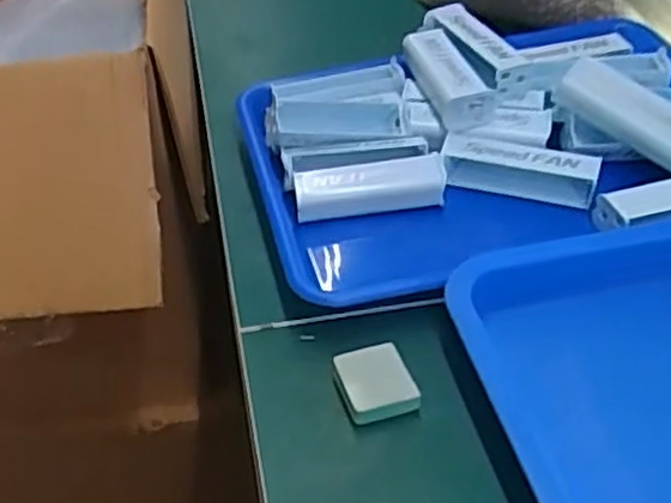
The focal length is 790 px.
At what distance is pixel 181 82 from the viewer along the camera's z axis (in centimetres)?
90.3

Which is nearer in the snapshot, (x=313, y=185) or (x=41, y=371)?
(x=313, y=185)

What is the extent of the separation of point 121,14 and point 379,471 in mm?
575

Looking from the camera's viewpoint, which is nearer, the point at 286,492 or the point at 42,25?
the point at 286,492

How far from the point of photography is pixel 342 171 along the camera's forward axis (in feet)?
1.856

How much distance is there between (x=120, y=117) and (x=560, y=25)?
1.246 ft

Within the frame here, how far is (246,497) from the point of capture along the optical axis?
3.003ft

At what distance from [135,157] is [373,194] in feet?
0.536

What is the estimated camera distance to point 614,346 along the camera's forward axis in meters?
0.513

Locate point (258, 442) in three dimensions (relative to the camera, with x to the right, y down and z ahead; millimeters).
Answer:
(-43, 106, 432)

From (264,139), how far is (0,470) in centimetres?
52.2

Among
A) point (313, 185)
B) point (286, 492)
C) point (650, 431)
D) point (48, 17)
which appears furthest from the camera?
point (48, 17)

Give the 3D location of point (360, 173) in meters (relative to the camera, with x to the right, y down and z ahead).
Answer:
(0.016, -0.054, 0.565)

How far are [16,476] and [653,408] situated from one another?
26.34 inches

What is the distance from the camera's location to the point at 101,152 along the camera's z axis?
52.8 centimetres

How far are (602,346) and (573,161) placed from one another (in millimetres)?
129

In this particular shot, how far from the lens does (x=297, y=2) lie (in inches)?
55.74

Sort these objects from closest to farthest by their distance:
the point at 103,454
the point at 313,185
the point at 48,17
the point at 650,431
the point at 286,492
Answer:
the point at 286,492 → the point at 650,431 → the point at 313,185 → the point at 48,17 → the point at 103,454

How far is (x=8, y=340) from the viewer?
1.765ft

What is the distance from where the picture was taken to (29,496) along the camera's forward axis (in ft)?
2.922

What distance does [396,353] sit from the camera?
1.502ft

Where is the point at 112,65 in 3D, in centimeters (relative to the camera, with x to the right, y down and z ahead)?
(-15.1, -12.6, 52.6)

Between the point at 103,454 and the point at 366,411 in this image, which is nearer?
the point at 366,411
